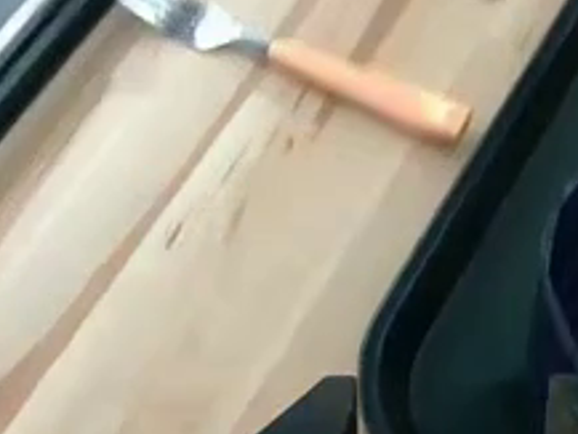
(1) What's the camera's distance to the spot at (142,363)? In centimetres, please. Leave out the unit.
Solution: 39.9
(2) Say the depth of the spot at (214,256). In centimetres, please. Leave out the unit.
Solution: 41.8
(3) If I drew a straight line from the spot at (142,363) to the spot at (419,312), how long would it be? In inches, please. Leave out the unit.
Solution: 5.0
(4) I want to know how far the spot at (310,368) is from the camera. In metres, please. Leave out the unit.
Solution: 0.388
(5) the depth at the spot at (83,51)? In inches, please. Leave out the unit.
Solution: 18.9
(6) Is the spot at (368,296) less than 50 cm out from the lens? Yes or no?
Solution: yes
